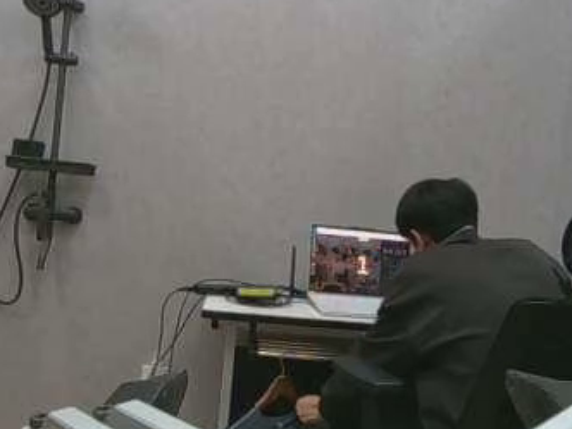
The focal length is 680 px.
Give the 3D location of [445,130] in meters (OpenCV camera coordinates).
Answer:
(0.584, -0.308, 2.449)

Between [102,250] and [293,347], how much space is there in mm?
824

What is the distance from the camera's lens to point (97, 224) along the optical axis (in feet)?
7.831

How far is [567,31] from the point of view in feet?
8.084

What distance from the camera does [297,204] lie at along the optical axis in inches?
95.47

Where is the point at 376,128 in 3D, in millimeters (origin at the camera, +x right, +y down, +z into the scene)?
(329, -310, 2434)

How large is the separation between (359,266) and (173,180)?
72.1 cm

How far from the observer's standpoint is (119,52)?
237.7 centimetres

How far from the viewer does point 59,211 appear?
2331mm

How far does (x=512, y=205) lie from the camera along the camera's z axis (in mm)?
2471

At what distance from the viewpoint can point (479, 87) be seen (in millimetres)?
2452

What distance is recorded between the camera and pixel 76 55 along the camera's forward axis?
7.768 ft

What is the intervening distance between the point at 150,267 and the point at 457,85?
1.286m

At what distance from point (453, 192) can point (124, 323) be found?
1.338 m

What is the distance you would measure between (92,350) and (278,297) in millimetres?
736

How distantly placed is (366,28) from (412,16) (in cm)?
17.7

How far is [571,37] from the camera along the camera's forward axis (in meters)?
2.465

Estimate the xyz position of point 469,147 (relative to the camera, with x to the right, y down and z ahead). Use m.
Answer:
(0.676, -0.246, 2.456)
